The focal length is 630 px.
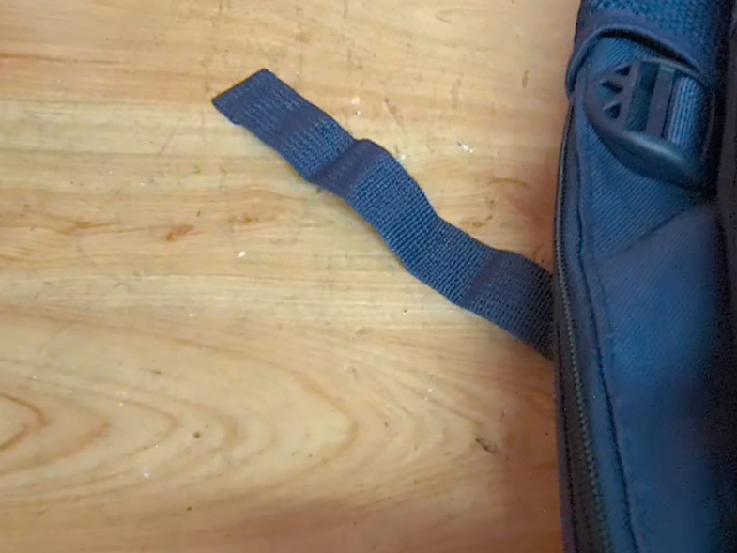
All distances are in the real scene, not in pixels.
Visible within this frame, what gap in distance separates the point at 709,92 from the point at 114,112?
20.5 cm

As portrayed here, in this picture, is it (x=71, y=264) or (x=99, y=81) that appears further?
(x=99, y=81)

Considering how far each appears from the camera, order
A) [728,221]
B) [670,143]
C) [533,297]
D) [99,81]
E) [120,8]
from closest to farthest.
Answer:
[728,221] < [670,143] < [533,297] < [99,81] < [120,8]

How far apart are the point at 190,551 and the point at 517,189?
146mm

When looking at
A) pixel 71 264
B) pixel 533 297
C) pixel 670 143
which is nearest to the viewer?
pixel 670 143

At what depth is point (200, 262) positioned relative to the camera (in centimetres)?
21.3

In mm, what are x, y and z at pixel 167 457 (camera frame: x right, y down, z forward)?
(-53, 46, 176)

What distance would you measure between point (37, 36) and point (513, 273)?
214mm

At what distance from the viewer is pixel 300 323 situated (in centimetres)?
19.6

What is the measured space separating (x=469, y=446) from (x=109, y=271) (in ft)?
0.408

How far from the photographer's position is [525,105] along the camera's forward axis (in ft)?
0.794

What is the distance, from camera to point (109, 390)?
19.0cm

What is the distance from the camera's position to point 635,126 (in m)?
0.168

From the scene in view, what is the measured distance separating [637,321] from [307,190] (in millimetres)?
127

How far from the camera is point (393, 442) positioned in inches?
6.73

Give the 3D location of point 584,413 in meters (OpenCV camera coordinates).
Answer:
(0.045, 0.026, 0.123)

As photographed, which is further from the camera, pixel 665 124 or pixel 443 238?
pixel 443 238

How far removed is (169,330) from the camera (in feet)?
0.654

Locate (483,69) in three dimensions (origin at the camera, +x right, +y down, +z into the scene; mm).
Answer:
(47, -75, 255)

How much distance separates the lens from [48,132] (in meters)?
0.254

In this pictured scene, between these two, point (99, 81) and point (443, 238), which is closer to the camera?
point (443, 238)

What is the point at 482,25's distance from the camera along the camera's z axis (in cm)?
27.2

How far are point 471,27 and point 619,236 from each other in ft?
0.477
